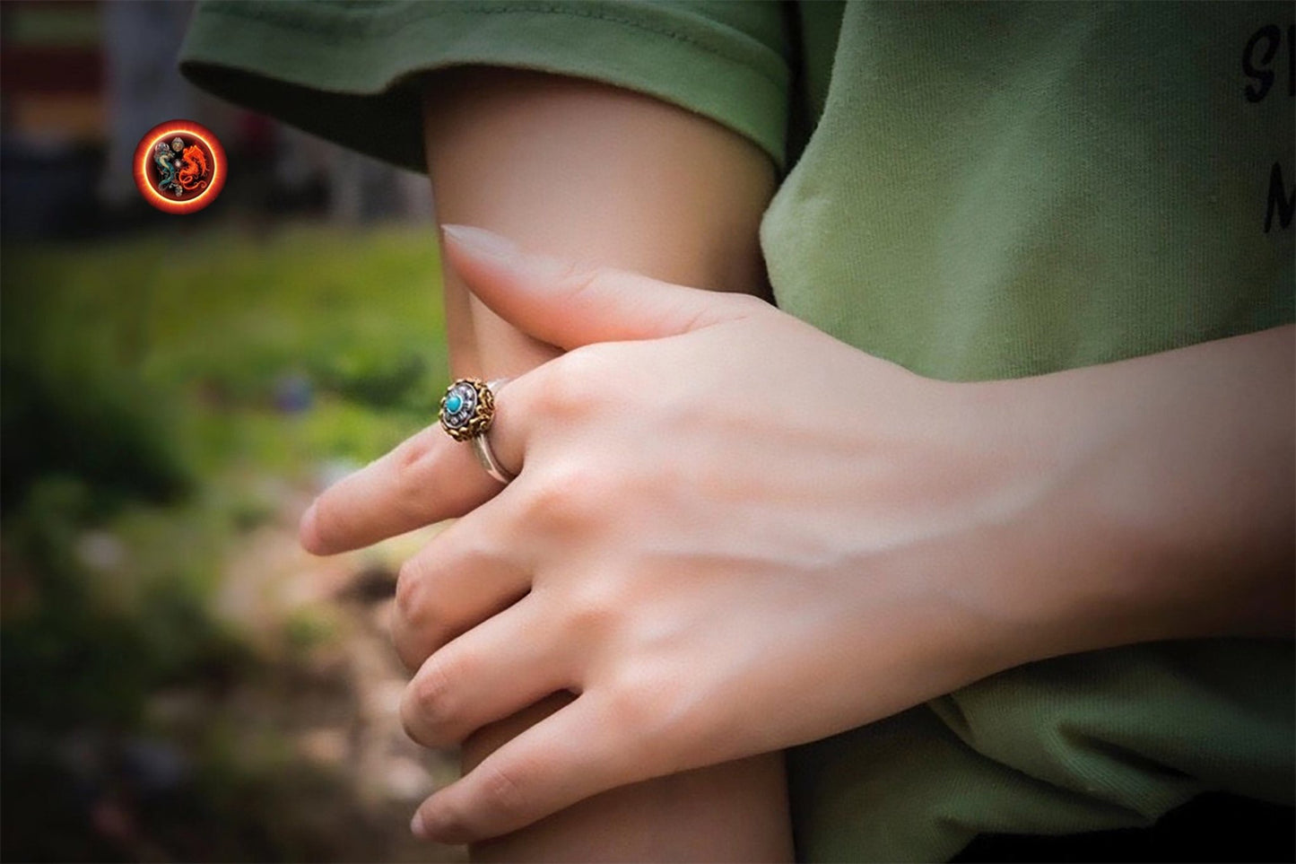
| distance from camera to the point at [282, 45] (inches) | 16.7 |
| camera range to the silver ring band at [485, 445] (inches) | 15.2 |
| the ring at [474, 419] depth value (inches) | 15.1 |
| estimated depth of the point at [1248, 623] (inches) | 14.1 |
